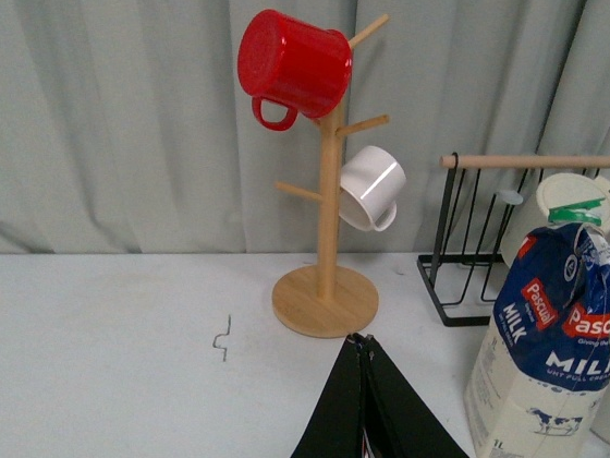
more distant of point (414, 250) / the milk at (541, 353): point (414, 250)
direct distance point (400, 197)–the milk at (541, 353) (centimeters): 31
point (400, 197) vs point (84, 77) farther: point (400, 197)
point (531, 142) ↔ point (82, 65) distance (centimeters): 52
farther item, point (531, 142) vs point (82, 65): point (531, 142)
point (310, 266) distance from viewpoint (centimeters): 56
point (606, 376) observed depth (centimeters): 26
